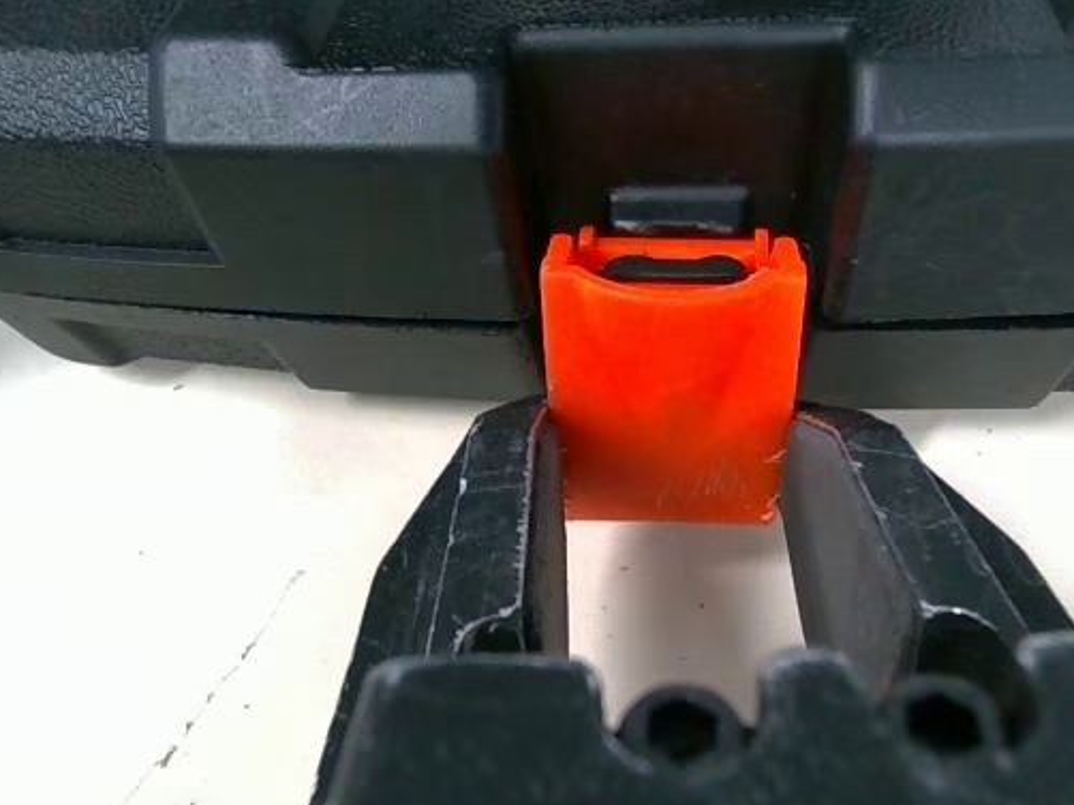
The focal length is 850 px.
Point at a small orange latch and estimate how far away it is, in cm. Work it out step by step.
Position in the image: (672, 335)
Endpoints: (548, 372), (796, 378)
Apparent span = sqrt((796 - 548)^2 + (378 - 372)^2) = 248 px
Actual span ≈ 2.9 cm
Depth = focal length * actual span / apparent span = 850 * 2.9 / 248 = 9.9 cm
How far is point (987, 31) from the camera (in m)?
0.079
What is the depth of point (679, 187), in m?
0.092
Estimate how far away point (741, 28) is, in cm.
8.1
